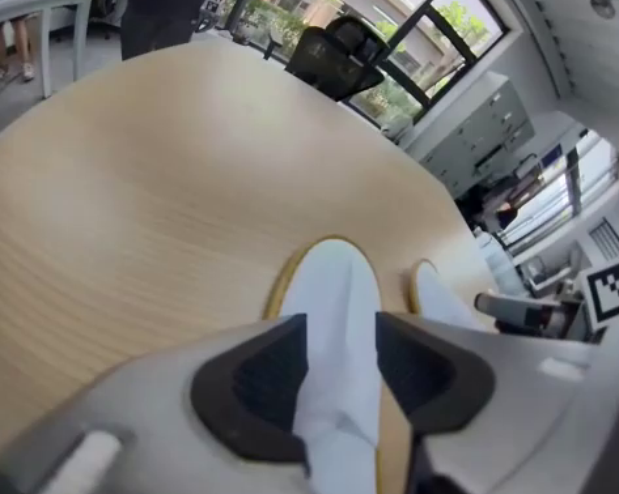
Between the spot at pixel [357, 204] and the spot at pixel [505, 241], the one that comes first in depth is the spot at pixel [357, 204].
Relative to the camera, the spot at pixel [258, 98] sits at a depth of 26 centimeters.
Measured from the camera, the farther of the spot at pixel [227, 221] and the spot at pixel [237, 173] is the spot at pixel [237, 173].
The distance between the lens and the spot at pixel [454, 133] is 144 centimeters.
